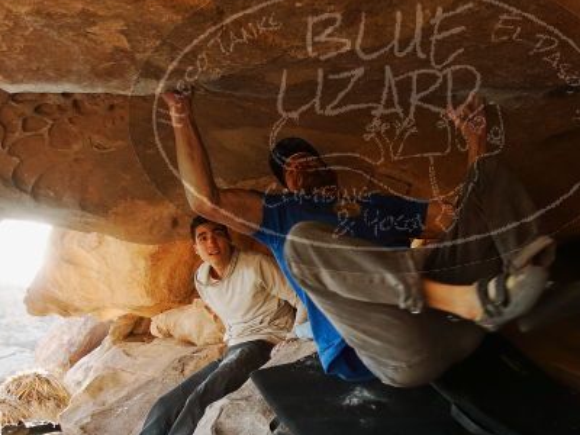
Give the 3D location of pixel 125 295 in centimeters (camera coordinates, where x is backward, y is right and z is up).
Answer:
(-549, -142, -70)

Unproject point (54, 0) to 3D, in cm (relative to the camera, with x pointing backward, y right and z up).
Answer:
(-167, -58, 54)

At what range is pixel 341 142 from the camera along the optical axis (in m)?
2.64

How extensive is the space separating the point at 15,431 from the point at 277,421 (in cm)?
292

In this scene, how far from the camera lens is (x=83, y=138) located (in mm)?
3358

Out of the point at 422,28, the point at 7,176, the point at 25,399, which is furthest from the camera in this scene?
the point at 25,399

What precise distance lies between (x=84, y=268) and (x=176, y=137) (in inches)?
149

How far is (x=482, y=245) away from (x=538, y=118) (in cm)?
74

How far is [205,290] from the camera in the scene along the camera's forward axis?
12.5 feet

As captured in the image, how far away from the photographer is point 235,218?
2.18 metres

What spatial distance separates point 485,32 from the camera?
1.62 meters

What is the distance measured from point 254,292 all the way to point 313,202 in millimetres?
1399

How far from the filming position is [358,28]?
5.38 feet

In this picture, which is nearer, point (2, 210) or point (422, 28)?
point (422, 28)

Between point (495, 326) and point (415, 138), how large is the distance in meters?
1.11

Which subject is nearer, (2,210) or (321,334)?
(321,334)

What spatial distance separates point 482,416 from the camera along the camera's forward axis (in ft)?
6.35

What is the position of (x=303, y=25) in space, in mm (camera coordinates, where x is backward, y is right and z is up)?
(-1669, 46, 516)

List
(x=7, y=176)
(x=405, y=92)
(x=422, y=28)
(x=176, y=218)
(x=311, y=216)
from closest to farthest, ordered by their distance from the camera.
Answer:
(x=422, y=28) < (x=405, y=92) < (x=311, y=216) < (x=7, y=176) < (x=176, y=218)

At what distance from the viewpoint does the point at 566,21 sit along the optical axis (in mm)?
1503

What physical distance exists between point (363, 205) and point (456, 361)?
76 cm

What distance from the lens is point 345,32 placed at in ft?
5.44

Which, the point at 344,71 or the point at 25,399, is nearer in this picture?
the point at 344,71
